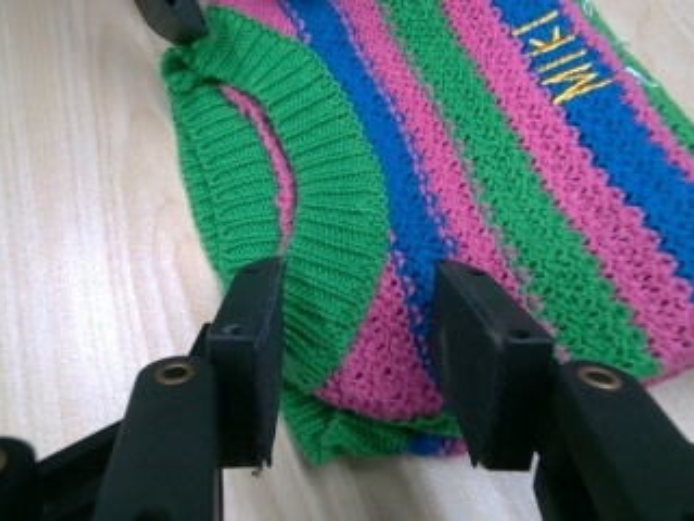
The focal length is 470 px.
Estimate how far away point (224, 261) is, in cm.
11.1
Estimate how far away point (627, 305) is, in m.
0.092
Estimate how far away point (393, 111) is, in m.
0.121
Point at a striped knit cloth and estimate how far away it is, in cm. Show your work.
Position in the image: (413, 133)
Opposite edges: (219, 271), (675, 104)
Span in the image = sqrt((675 - 219)^2 + (271 - 104)^2) = 486 px
Real span ≈ 11.1 cm
Distance from the camera = focal length * real span / span in the image = 470 * 11.1 / 486 = 10.7 cm
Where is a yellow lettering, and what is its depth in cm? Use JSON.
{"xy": [577, 74], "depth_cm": 11.4}
